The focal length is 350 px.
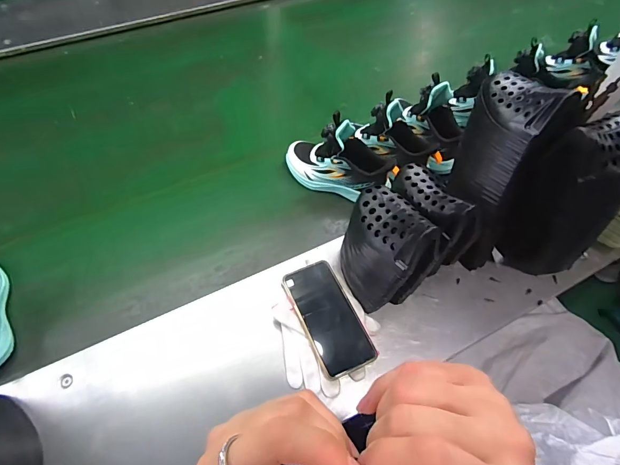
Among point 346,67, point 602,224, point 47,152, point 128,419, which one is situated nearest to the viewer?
point 128,419

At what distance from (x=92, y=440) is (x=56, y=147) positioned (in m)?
0.530

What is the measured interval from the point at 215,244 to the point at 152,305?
131 mm

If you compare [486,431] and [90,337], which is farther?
[90,337]

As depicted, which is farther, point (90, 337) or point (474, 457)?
point (90, 337)

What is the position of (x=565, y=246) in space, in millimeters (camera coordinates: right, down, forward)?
(361, 21, 507)

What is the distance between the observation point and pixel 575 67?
2.538 ft

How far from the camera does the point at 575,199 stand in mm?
412

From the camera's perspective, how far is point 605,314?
1.232 metres

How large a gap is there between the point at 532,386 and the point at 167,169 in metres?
0.887

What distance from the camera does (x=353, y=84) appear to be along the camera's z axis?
2.717 ft

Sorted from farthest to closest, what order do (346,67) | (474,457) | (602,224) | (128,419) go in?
(346,67), (602,224), (128,419), (474,457)

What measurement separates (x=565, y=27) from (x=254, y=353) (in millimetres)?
1159

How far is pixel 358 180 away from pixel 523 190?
0.787 ft

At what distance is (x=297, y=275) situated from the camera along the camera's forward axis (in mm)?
524

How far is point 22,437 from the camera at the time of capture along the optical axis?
14.85 inches

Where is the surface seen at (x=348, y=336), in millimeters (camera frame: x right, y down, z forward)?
(52, 143, 485)

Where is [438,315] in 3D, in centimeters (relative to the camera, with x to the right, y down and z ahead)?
(18.9, 12.2, 52.3)

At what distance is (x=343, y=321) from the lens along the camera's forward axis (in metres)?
0.492

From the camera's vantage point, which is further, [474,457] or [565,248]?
[565,248]

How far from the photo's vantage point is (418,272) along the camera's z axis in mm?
453

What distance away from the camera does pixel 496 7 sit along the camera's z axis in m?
1.004

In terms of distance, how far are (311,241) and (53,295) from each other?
0.411 m
